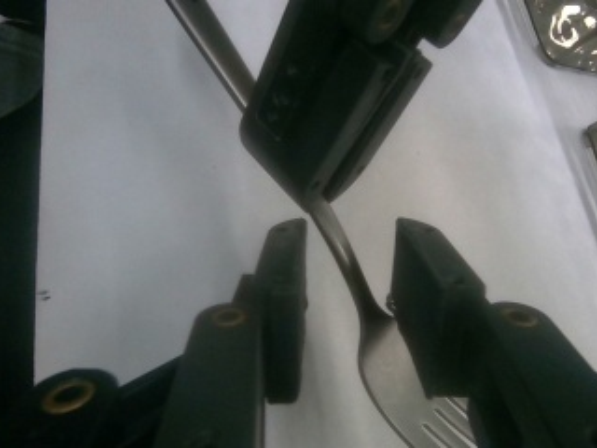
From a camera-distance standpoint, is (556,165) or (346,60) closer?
(346,60)

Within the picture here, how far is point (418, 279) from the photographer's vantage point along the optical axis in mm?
80

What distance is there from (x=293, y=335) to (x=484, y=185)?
0.153 m

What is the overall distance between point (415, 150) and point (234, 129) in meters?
0.082

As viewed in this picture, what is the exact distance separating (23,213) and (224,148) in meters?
0.063

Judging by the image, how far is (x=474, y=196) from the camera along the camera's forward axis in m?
0.184

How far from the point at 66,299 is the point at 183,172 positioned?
5.1cm

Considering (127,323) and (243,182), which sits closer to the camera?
(127,323)

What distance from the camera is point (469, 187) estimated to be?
185mm

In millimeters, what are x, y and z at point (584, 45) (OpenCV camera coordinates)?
(170, -106, 233)

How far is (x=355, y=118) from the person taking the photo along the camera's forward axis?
0.077 meters

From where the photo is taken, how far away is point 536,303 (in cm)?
17.7

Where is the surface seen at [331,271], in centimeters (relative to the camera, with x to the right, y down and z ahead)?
(1.2, 1.7, 14.4)

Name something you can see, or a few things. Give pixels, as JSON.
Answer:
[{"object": "tines", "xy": [428, 424]}]

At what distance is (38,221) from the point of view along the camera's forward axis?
117 mm

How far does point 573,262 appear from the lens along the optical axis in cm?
19.6

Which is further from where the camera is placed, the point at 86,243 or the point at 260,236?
the point at 260,236

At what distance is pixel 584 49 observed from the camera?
0.775 ft
